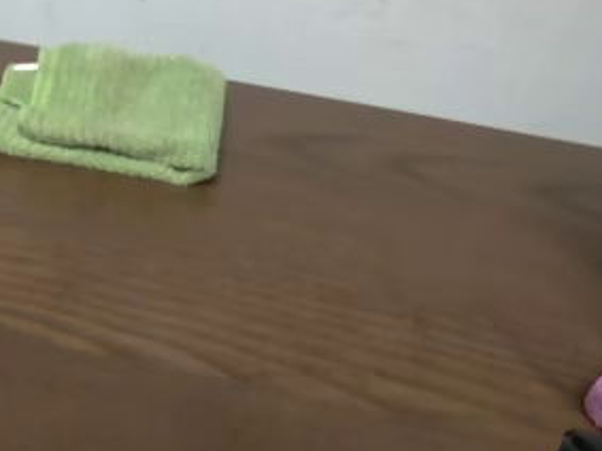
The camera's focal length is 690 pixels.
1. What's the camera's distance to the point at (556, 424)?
~343 mm
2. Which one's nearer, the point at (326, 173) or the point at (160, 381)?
the point at (160, 381)
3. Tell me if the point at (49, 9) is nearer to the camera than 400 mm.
no
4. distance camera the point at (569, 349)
~392 mm
